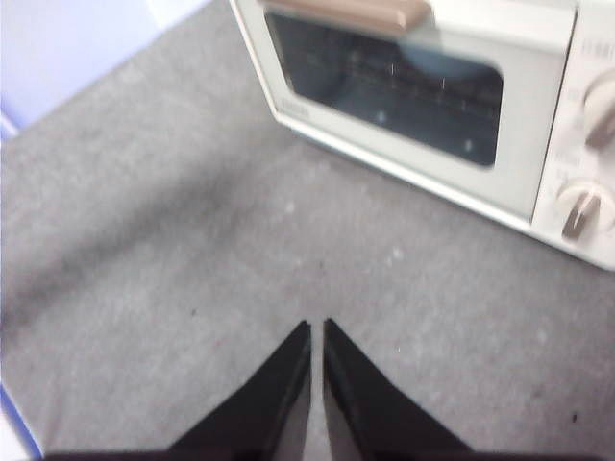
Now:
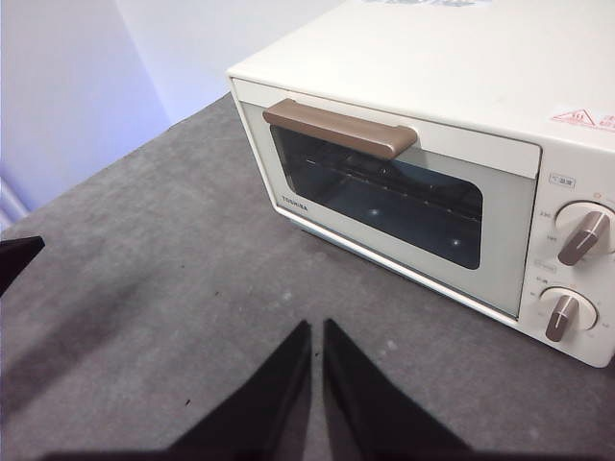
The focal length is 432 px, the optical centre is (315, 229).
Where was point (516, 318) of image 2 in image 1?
[530, 220]
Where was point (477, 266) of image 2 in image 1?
[492, 163]
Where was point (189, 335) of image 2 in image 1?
[191, 249]
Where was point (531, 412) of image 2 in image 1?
[541, 315]
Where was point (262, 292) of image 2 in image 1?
[264, 205]
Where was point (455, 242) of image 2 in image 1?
[469, 143]
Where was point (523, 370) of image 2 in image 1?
[534, 274]
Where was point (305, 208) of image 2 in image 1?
[305, 113]
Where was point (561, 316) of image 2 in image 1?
[580, 215]
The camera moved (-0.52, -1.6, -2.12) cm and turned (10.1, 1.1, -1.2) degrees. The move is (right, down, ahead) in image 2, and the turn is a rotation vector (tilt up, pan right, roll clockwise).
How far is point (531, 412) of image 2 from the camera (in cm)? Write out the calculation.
Match in image 1: (541, 315)
Lens distortion: small
Without the rotation = (541, 315) rotated by (-10.1, -1.1, 1.2) degrees = (540, 402)
Shift in y = 402 - 412 = -10 px
Pixels from centre = 402 - 229 = 173 px
Depth = (focal length · move down - pixels from centre · move ahead) / shift = (432 · (-1.6) - 173 · (-2.12)) / (-10) = (-691.2 - (-366.76)) / (-10) = -324.44 / (-10) = 32.4 cm
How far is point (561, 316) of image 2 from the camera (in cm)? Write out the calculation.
Match in image 1: (580, 215)
Lens distortion: small
Without the rotation = (580, 215) rotated by (-10.1, -1.1, 1.2) degrees = (571, 297)
Shift in y = 297 - 316 = -19 px
Pixels from centre = 297 - 229 = 68 px
Depth = (focal length · move down - pixels from centre · move ahead) / shift = (432 · (-1.6) - 68 · (-2.12)) / (-19) = (-691.2 - (-144.16)) / (-19) = -547.04 / (-19) = 28.8 cm
